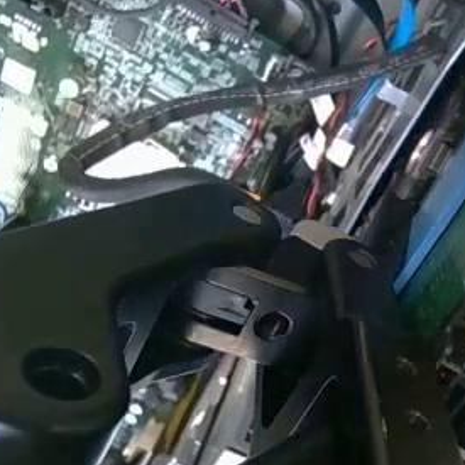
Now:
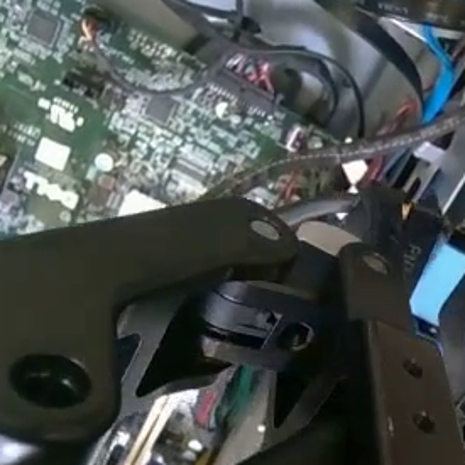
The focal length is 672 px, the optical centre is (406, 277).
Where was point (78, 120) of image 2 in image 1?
[42, 41]
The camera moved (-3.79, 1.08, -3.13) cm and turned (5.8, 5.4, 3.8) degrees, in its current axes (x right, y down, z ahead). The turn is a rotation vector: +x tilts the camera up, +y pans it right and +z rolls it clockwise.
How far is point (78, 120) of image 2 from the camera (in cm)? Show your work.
Match in image 1: (42, 41)
Lens distortion: too large to triangulate
Estimated depth ~ 31.6 cm
